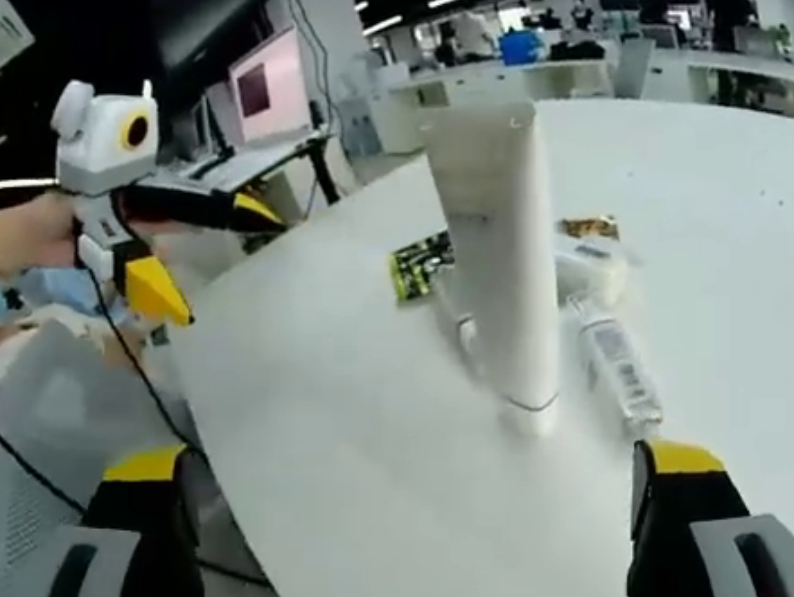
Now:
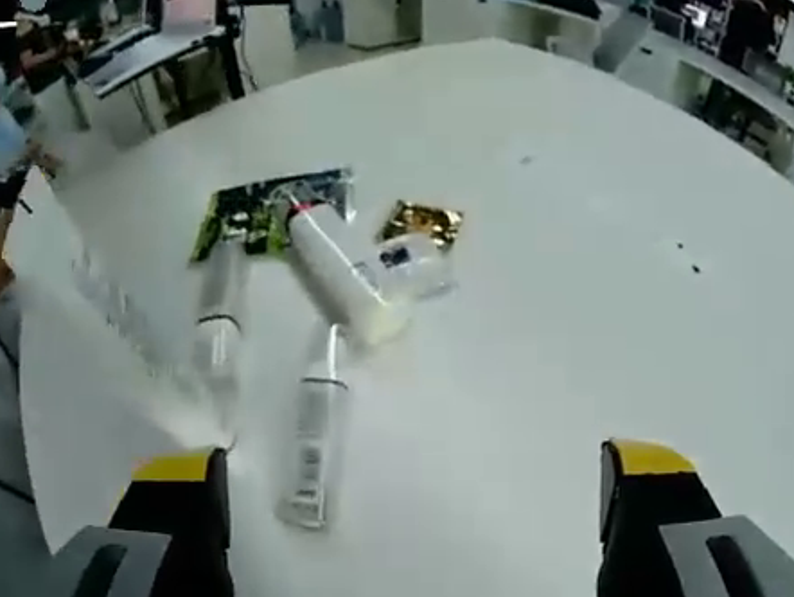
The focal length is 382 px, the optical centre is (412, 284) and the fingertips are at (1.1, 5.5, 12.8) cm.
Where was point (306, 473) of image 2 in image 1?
[628, 381]
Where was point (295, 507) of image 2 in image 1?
[632, 408]
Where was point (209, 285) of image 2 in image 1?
[448, 303]
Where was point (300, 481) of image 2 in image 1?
[627, 387]
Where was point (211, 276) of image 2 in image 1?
[445, 297]
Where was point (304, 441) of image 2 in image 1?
[614, 362]
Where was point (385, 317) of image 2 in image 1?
[613, 281]
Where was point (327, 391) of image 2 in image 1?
[610, 327]
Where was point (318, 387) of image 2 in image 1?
[601, 327]
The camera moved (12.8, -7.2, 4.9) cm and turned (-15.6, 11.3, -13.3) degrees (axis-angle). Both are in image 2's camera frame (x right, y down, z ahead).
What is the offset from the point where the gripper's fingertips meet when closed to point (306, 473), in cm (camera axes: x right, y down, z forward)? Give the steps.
Same point in image 1: (628, 381)
Lens distortion: too large to triangulate
Depth ≈ 17.1 cm
Right of the camera ≈ -5.4 cm
Down from the camera ≈ 9.6 cm
From the fingertips = (right, down, depth) − fingertips = (-5.4, 9.6, 17.1) − (1.1, 5.5, 12.8) = (-6.5, 4.1, 4.3) cm
Between the fingers? no
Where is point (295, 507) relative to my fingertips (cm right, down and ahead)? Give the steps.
Same point in image 1: (632, 408)
Lens distortion: too large to triangulate
Depth ≈ 16.0 cm
Right of the camera ≈ -5.8 cm
Down from the camera ≈ 11.1 cm
From the fingertips = (right, down, depth) − fingertips = (-5.8, 11.1, 16.0) − (1.1, 5.5, 12.8) = (-6.9, 5.6, 3.2) cm
Between the fingers? no
